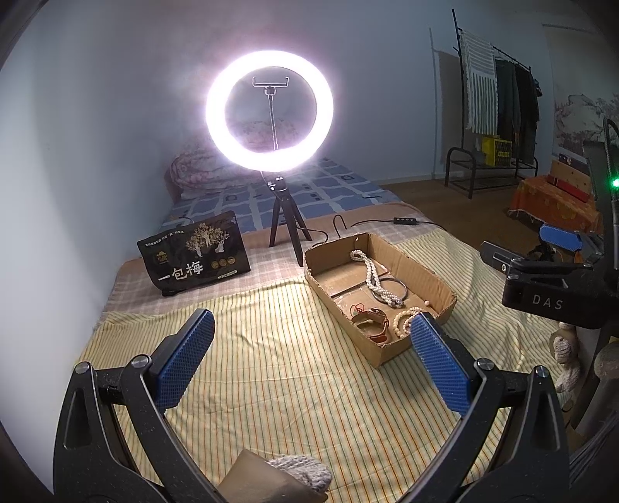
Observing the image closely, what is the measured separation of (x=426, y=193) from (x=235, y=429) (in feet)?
6.59

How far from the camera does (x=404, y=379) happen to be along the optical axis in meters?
0.28

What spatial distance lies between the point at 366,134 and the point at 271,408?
1945 mm

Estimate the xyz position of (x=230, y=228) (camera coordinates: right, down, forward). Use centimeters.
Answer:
(-17.1, -3.4, 49.2)

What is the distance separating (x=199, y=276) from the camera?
1.611 ft

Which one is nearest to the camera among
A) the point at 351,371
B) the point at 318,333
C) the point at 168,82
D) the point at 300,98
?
the point at 351,371

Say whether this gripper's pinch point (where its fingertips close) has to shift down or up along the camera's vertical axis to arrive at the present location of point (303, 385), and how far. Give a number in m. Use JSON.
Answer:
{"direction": "down", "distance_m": 0.162}

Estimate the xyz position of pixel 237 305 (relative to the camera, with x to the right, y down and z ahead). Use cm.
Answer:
(-14.0, 11.7, 43.7)

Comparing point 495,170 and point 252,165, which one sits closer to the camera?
point 252,165

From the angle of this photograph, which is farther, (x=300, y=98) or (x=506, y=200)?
(x=506, y=200)

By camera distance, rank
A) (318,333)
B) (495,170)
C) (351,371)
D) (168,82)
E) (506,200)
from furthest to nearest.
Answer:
(495,170) → (506,200) → (168,82) → (318,333) → (351,371)

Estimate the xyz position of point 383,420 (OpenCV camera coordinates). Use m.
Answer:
(0.093, 0.224, 0.232)

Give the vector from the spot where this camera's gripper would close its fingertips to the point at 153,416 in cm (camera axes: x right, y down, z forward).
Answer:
(-4.0, 0.9, -9.2)

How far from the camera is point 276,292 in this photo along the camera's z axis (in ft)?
1.52

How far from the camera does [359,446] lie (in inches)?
8.08

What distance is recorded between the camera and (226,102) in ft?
1.23

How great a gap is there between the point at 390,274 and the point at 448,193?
68.02 inches

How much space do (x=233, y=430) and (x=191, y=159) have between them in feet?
3.84

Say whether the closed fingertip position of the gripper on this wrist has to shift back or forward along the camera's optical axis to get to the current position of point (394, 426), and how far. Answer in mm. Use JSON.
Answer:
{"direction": "forward", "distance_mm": 90}

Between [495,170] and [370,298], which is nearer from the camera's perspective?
[370,298]

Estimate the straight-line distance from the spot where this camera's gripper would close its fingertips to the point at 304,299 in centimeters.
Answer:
32.0

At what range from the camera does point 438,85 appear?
1640 millimetres

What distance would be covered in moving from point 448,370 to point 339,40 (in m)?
2.04

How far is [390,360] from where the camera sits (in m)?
0.31

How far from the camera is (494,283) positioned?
0.40m

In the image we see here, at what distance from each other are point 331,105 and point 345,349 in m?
0.47

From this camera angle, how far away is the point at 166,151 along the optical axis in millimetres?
1082
